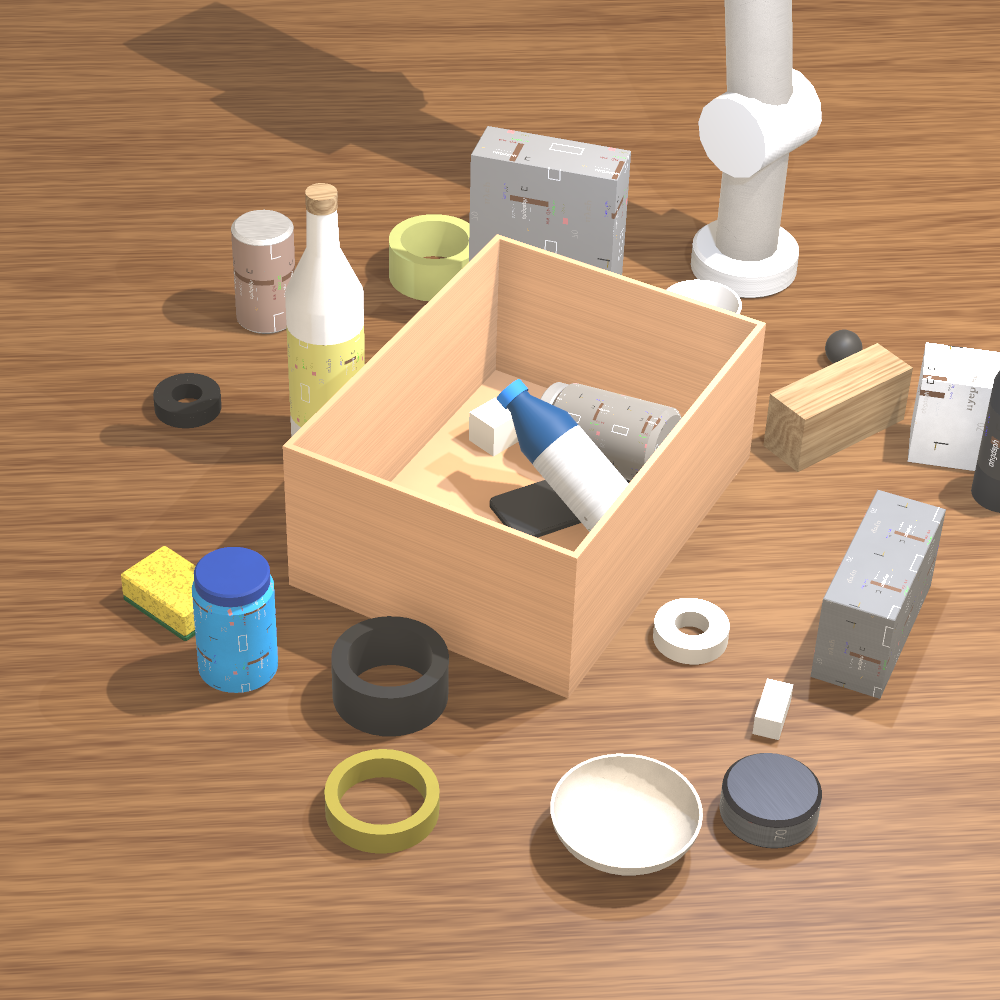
[request] Is the separation between the sponge at (163, 590) and the camera under 1 meter?
A: No B: Yes
[reply] A: No
[request] Find the distance between the ball at (842, 345) and the camera.
A: 1.26 meters B: 2.42 meters
[reply] B: 2.42 meters
[request] Estimate how far from the lens point (209, 57) is.
A: 2.92 meters B: 5.85 meters C: 8.28 meters D: 4.13 meters
[reply] A: 2.92 meters
[request] Which object has the greater depth, point (406, 251) or point (149, 987)?
A: point (406, 251) B: point (149, 987)
[reply] A: point (406, 251)
[request] Can you measure the sponge at (163, 590) to the ball at (842, 345)?
A: 4.01 meters B: 0.79 meters C: 2.33 meters D: 1.36 meters
[reply] B: 0.79 meters
[request] dist point (406, 251) to point (877, 690)?
A: 2.66 meters B: 1.44 meters C: 4.93 meters D: 0.78 meters
[reply] D: 0.78 meters
[request] From the camera, how far is point (598, 305)?
A: 4.02 meters B: 2.30 meters
[reply] B: 2.30 meters
